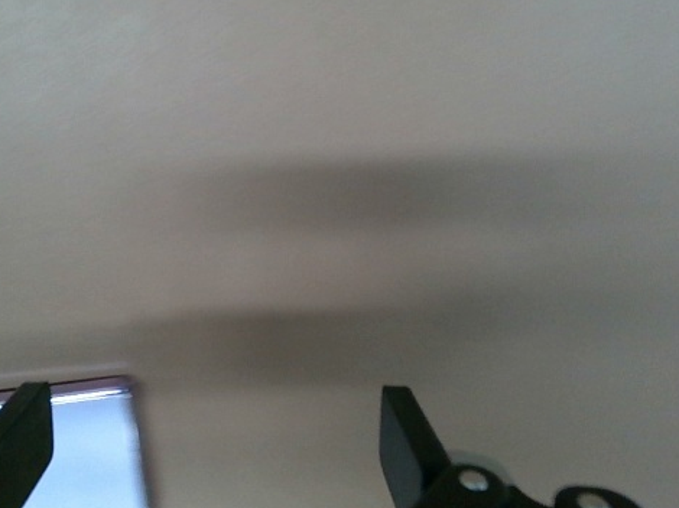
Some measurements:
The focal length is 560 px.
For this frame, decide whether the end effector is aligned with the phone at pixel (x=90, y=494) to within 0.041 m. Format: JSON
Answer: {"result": false}
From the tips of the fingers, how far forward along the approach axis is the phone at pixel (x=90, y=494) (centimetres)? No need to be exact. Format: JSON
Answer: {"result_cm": 7}
